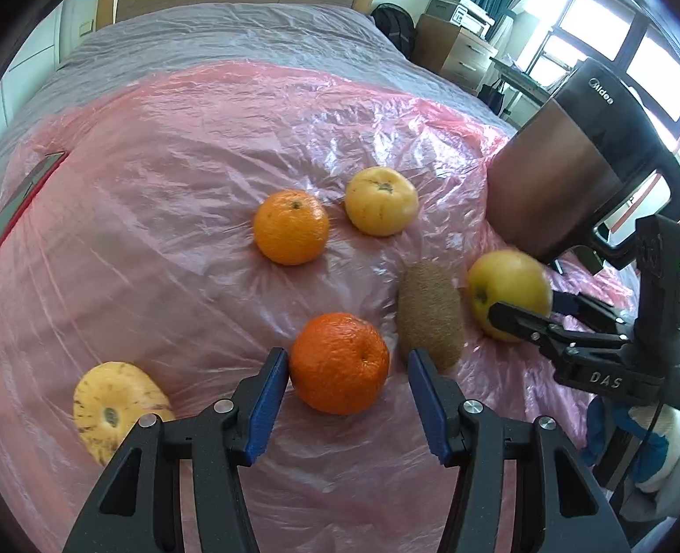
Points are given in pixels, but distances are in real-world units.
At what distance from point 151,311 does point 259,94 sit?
24.4 cm

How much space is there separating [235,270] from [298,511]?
5.05 inches

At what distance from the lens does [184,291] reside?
12.5 cm

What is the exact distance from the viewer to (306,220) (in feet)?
0.477

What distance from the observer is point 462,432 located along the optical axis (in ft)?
0.206

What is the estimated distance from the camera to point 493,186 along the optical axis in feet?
0.854

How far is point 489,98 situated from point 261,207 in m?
1.942

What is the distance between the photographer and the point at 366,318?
0.498 ft

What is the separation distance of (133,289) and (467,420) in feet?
0.527

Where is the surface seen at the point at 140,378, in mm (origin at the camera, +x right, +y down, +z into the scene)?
(-87, 43, 87)

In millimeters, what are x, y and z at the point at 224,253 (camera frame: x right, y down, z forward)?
(-65, -13, 144)

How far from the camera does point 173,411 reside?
0.327ft

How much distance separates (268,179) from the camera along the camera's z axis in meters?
0.175

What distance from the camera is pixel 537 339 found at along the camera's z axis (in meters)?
0.128

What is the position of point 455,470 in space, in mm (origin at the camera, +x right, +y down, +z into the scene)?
(62, 106, 109)

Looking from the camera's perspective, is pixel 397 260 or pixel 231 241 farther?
pixel 397 260

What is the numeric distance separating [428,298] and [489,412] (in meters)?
0.084

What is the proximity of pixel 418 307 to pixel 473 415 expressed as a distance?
0.262 feet

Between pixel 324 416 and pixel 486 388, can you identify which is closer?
pixel 324 416

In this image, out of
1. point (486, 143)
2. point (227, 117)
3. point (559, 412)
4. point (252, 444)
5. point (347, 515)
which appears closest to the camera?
point (252, 444)

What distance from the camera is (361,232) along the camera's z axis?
18.8 centimetres

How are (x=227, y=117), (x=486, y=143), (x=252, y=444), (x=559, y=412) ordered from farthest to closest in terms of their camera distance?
1. (x=486, y=143)
2. (x=227, y=117)
3. (x=559, y=412)
4. (x=252, y=444)

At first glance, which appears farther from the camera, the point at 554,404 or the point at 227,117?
the point at 227,117
